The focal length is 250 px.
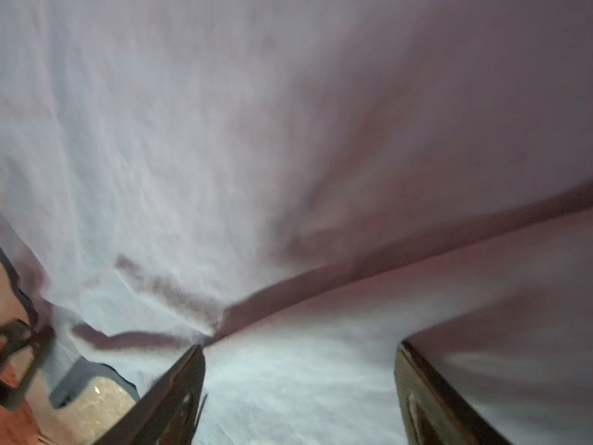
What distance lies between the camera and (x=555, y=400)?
0.265 feet

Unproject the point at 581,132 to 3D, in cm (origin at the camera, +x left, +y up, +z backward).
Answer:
(-7.7, 2.3, -6.6)

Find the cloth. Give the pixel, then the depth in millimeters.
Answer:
(330, 277), 113 millimeters

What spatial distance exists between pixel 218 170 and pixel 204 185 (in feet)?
0.041

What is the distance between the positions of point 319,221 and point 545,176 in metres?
0.073

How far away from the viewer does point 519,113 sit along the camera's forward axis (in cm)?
7.1

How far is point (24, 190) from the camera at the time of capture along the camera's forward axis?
24.6cm

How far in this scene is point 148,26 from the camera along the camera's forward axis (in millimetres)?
121

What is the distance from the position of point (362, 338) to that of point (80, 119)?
8.49 inches

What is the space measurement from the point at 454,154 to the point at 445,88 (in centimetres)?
1.9

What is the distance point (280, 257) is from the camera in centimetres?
12.3

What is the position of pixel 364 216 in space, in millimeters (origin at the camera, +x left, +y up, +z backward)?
(-27, 2, -99)

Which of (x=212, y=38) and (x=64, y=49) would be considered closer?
(x=212, y=38)

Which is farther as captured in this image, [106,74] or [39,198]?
[39,198]

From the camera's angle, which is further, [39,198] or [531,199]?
[39,198]

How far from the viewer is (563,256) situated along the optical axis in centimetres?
7.2

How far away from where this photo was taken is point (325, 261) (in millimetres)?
112

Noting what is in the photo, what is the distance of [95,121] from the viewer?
159 millimetres
